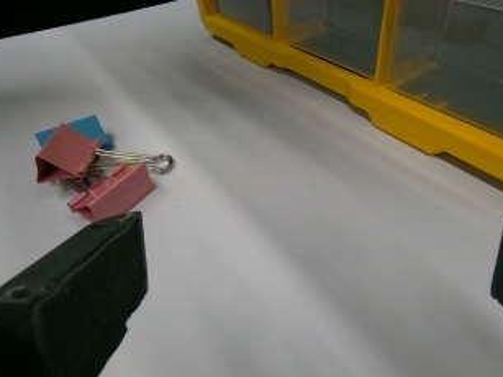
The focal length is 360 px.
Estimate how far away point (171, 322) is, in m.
0.158
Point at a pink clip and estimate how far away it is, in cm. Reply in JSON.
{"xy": [115, 192], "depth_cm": 20.4}
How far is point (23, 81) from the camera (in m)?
0.364
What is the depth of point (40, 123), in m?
0.296
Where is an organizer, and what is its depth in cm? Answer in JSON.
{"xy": [489, 79], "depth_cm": 19.4}
